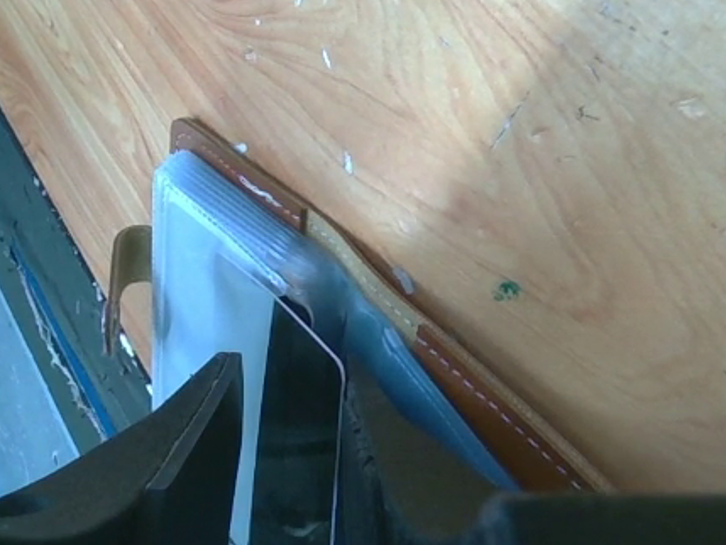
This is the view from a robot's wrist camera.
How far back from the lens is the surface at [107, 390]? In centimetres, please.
Approximately 31.0 cm.
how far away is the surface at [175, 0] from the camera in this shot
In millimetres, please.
Approximately 185 mm.
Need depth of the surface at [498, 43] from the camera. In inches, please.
Approximately 4.5 in.
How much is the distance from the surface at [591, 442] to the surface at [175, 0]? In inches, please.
Approximately 5.7 in.
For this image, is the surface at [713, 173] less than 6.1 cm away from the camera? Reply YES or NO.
NO.
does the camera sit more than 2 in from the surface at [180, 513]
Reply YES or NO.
YES.
